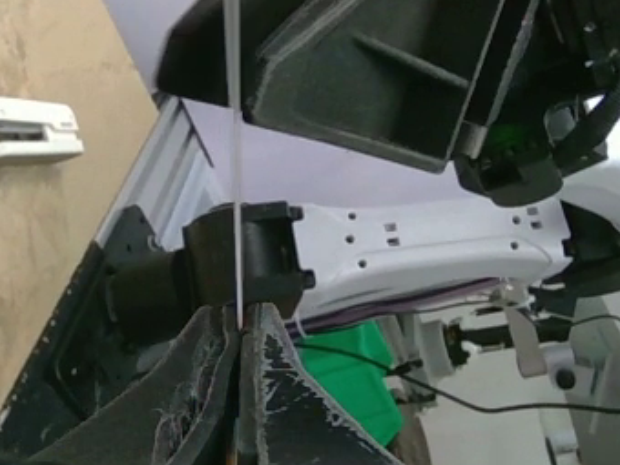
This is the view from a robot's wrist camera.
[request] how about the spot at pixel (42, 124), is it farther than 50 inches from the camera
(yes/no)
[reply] no
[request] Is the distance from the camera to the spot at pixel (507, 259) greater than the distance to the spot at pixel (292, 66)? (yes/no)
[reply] yes
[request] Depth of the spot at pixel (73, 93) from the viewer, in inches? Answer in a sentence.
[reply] I'd say 24.5 inches.
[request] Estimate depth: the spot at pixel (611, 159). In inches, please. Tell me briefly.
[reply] Maybe 16.1 inches.
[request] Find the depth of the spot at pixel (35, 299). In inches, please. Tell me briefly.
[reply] 19.9 inches.
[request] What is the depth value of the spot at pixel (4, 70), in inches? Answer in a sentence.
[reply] I'd estimate 21.0 inches.
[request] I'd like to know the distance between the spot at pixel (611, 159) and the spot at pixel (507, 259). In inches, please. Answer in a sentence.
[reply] They're about 5.5 inches apart.
